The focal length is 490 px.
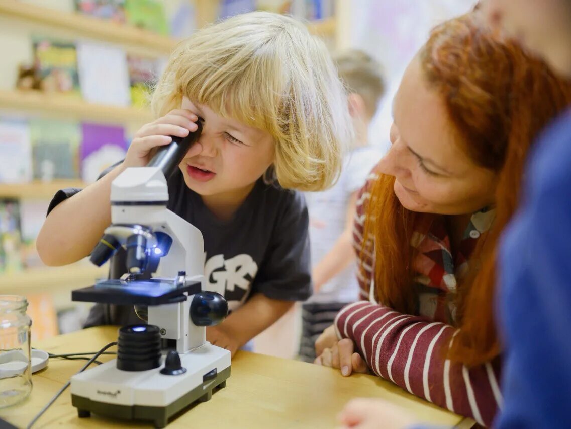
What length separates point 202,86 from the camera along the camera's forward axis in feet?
3.13

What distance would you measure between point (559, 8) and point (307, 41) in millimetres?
713

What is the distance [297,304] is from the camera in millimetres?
2488

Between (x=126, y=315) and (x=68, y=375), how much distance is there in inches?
13.1

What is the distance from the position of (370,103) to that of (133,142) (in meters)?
1.42

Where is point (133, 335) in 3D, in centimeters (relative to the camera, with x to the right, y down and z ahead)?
(-21, 17, 69)

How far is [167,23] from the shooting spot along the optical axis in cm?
269

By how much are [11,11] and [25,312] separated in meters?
1.72

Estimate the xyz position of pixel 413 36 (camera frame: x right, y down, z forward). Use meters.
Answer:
(0.65, -0.90, 2.48)

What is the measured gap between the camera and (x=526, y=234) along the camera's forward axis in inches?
15.2

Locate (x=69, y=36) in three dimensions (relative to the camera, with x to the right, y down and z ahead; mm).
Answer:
(-1003, -826, 2287)

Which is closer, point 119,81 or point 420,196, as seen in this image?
point 420,196

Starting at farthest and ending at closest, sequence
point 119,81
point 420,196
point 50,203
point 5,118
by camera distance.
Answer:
point 119,81 → point 5,118 → point 50,203 → point 420,196

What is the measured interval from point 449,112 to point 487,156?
0.08 m

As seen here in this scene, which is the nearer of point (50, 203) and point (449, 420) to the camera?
point (449, 420)

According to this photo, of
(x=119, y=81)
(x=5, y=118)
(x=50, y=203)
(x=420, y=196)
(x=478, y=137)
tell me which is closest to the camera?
(x=478, y=137)

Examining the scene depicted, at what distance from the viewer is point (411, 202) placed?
81 cm

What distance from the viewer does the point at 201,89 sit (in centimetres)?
95

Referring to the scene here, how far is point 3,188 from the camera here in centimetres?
200

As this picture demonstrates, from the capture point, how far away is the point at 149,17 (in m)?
2.57

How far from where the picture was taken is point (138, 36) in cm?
247

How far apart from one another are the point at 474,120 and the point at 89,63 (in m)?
2.13

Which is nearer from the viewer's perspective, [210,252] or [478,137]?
[478,137]
